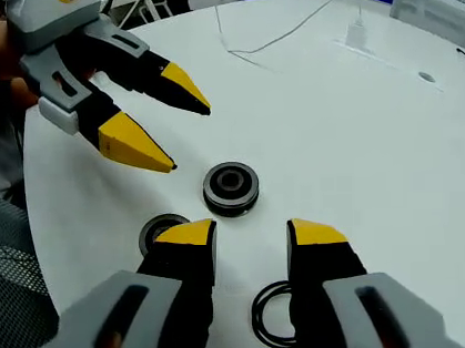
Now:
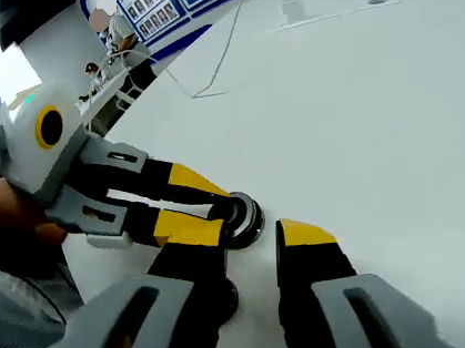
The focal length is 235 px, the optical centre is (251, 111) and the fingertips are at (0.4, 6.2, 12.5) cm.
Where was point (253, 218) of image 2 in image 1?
[252, 197]
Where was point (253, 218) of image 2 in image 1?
[252, 197]
